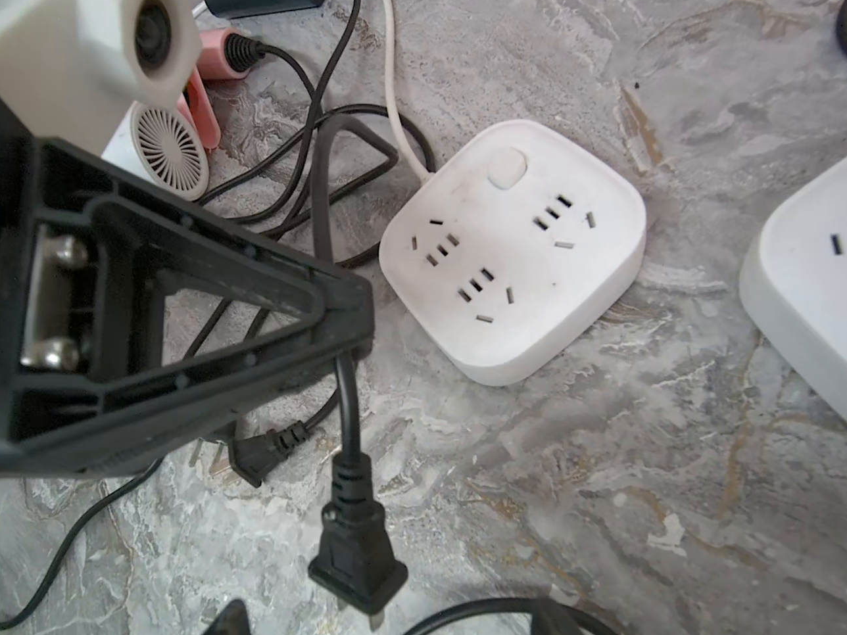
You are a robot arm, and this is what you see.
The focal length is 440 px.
1. Slicing the image top to bottom at a point between the white square power strip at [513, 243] and the black plug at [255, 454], would the white square power strip be in the left or right half?
Options: right | left
right
2. After rotating the frame by 180°, which direction from the white square power strip, right or left, would you look to find the black plug?
Options: right | left
right
